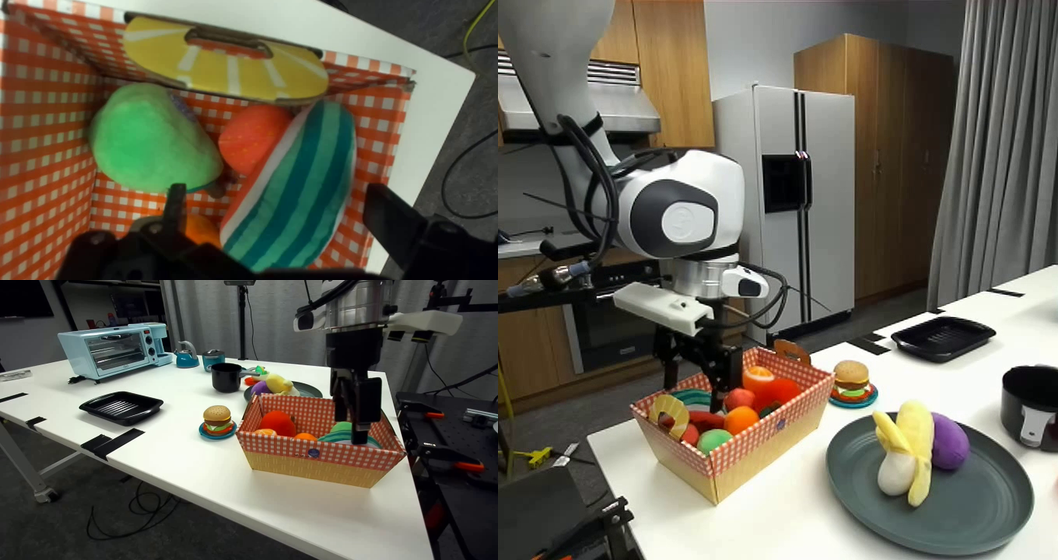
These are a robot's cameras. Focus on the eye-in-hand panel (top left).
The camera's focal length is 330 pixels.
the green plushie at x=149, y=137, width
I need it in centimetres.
7.2 cm.
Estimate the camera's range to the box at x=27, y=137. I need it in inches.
6.1 in.
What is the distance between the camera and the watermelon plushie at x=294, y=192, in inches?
6.2 in.
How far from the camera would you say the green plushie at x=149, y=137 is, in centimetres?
17.5 cm.
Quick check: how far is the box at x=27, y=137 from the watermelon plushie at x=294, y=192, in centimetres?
12.7 cm.
